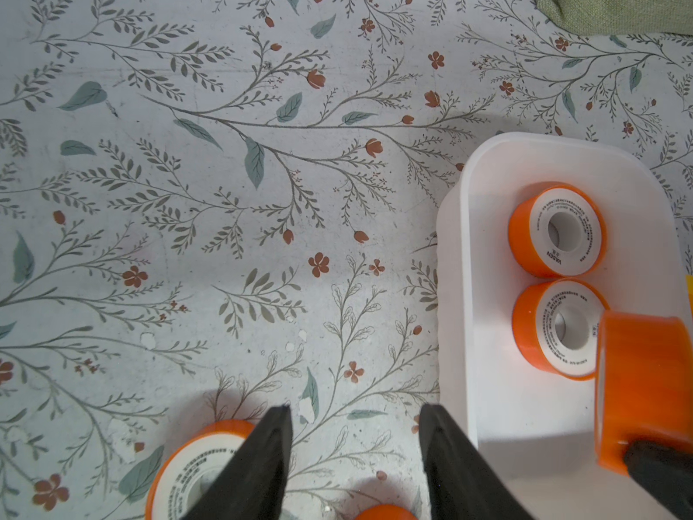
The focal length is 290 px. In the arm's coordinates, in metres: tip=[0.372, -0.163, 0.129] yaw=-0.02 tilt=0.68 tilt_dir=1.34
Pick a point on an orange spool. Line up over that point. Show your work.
Orange spool: at (647, 378)
Going straight down, the gripper lands at: (336, 363)
Offset right in the image ≈ 0.119 m
Offset up in the image ≈ 0.006 m, ignoring height (the point only appears below the landing spot because of the viewpoint)
Image right, in the arm's axes = (cos(yaw), sin(yaw)) = (cos(-0.02), sin(-0.02)) = (1.000, -0.020)
Image up, in the arm's axes = (-sin(yaw), cos(yaw)) = (0.020, 1.000)
Move = offset right · image right + offset up · image up = 0.119 · (1.000, -0.020) + 0.006 · (0.020, 1.000) = (0.119, 0.004) m
Goal = tip + move = (0.372, -0.163) + (0.119, 0.004) = (0.491, -0.159) m
Length of the move = √(0.119² + 0.004²) = 0.119 m
Lined up to begin with (within 0.02 m)? 0.119 ≥ 0.02, so no
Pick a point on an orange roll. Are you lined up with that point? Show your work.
Orange roll: at (556, 225)
Going straight down, the gripper lands at: (336, 363)
Offset right in the image ≈ 0.183 m
Offset up in the image ≈ 0.101 m
Image right, in the arm's axes = (cos(yaw), sin(yaw)) = (cos(-0.02), sin(-0.02)) = (1.000, -0.020)
Image up, in the arm's axes = (-sin(yaw), cos(yaw)) = (0.020, 1.000)
Move = offset right · image right + offset up · image up = 0.183 · (1.000, -0.020) + 0.101 · (0.020, 1.000) = (0.185, 0.097) m
Goal = tip + move = (0.372, -0.163) + (0.185, 0.097) = (0.557, -0.066) m
Length of the move = √(0.185² + 0.097²) = 0.209 m
Lined up (within 0.02 m)? 0.209 ≥ 0.02, so no
